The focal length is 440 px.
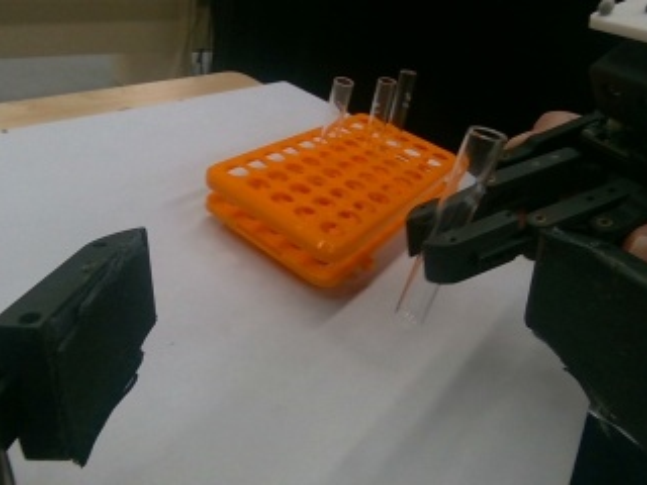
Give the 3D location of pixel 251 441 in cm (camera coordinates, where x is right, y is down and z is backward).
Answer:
(-3.7, 10.1, -22.0)

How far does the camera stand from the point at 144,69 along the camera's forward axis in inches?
67.41

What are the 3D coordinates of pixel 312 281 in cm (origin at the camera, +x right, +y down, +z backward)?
(-0.8, 2.7, -30.6)

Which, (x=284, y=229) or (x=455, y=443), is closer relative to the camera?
(x=455, y=443)

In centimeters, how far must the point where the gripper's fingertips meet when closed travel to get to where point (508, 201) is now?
13.4

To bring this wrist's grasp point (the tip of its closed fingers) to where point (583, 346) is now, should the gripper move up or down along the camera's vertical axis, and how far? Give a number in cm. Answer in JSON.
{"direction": "down", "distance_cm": 1.7}

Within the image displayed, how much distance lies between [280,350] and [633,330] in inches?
8.49

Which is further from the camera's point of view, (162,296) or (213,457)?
(162,296)

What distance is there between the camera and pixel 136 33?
160.3 cm

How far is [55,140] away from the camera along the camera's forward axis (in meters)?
0.386

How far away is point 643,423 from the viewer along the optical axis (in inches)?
2.87

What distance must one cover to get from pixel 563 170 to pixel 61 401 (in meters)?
0.219

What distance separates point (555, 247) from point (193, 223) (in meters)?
0.295

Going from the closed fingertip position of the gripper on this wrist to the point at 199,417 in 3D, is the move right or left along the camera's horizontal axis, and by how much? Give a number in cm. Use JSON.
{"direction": "left", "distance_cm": 6.7}

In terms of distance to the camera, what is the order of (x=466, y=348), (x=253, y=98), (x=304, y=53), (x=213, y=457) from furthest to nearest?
(x=304, y=53)
(x=253, y=98)
(x=466, y=348)
(x=213, y=457)

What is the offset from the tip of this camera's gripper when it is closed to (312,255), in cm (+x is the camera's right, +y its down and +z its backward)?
(-1.0, 0.7, -17.9)

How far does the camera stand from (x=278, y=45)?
1415mm

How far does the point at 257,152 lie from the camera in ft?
1.179

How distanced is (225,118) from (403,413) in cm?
38.6

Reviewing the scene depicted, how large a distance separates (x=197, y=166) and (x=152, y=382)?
0.237 metres

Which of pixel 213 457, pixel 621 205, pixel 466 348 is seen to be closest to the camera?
pixel 621 205

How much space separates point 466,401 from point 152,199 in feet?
0.909

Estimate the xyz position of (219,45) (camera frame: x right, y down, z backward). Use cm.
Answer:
(-34.4, -64.9, -142.0)

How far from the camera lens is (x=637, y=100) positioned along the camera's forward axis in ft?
0.600

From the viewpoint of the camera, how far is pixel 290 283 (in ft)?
1.044

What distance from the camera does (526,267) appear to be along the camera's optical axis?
411 millimetres

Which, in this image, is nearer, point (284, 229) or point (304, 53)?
point (284, 229)
